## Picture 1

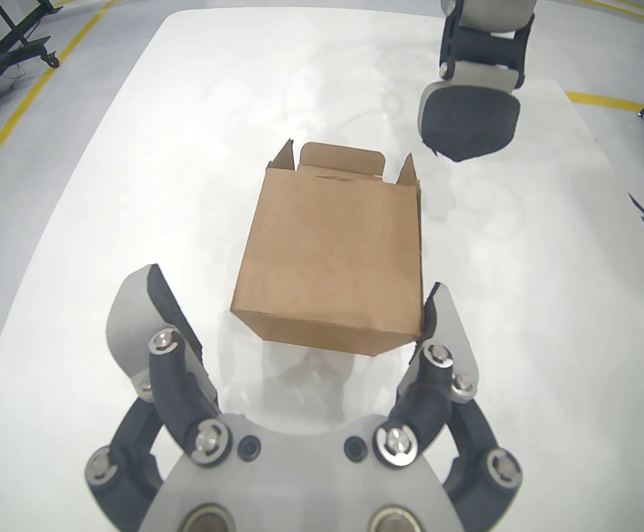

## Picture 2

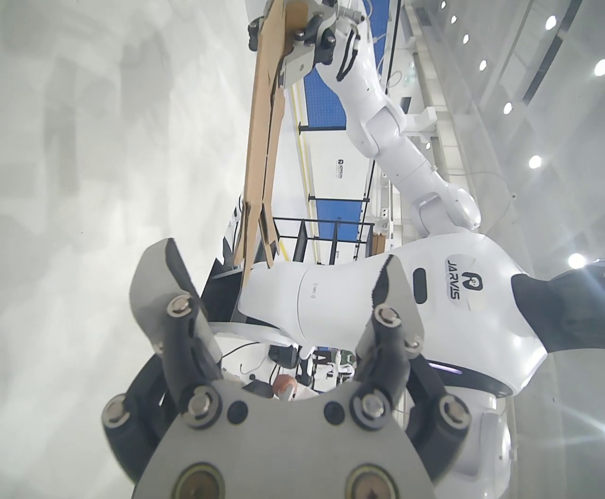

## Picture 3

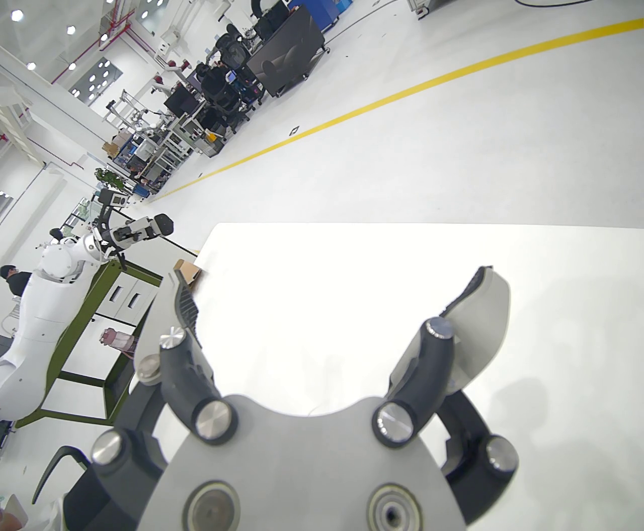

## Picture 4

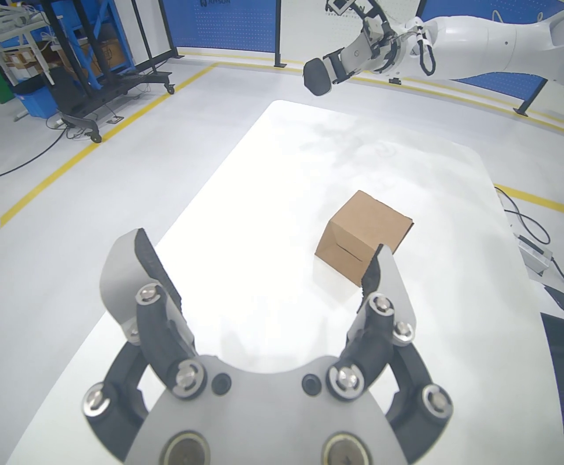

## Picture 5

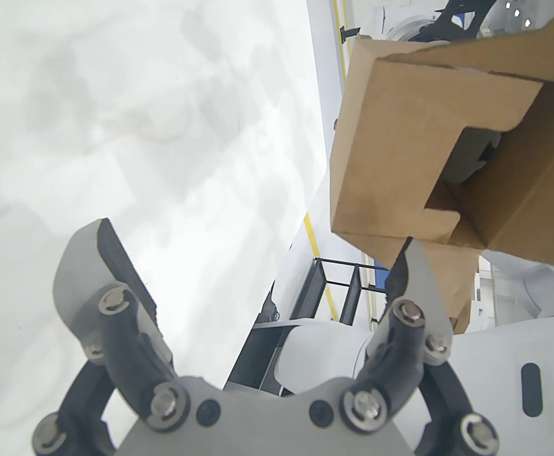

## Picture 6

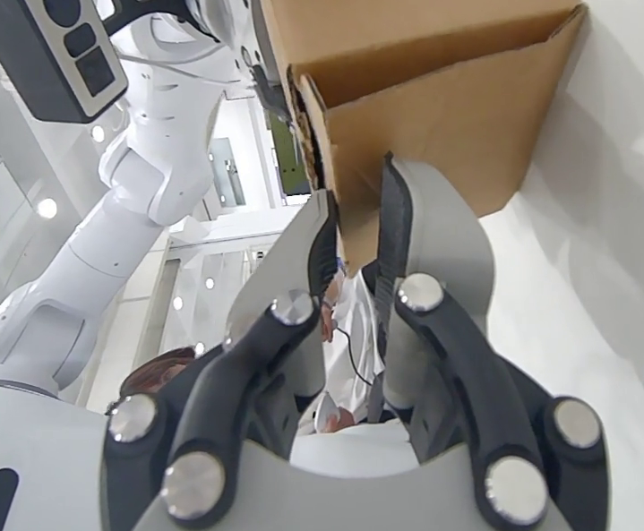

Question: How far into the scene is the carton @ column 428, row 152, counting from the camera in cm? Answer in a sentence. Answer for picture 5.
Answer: From the lens, the carton @ column 428, row 152 is about 10.6 cm away.

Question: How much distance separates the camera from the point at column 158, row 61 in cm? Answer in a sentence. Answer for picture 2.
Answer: The camera is separated from the point at column 158, row 61 by 27.5 cm.

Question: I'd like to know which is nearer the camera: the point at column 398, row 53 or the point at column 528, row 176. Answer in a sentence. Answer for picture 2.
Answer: The point at column 398, row 53 and the point at column 528, row 176 differ in depth, and the closer of them is the point at column 528, row 176.

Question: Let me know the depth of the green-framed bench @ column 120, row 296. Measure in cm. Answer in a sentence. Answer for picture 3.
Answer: From where the picture was taken, the green-framed bench @ column 120, row 296 is about 140.2 cm away.

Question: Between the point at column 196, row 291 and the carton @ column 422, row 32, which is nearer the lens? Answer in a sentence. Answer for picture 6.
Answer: In the comparison between the carton @ column 422, row 32 and the point at column 196, row 291, the closer to the camera is the carton @ column 422, row 32.

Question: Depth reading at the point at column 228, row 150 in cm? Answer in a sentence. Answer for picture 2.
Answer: The range from the camera to the point at column 228, row 150 is 48.3 cm.

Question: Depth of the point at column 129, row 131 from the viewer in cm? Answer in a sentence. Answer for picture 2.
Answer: The point at column 129, row 131 lies at roughly 25.1 cm from the camera.

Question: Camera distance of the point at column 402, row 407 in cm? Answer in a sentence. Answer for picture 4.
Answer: The distance between the camera and the point at column 402, row 407 comes out to 6.3 cm.

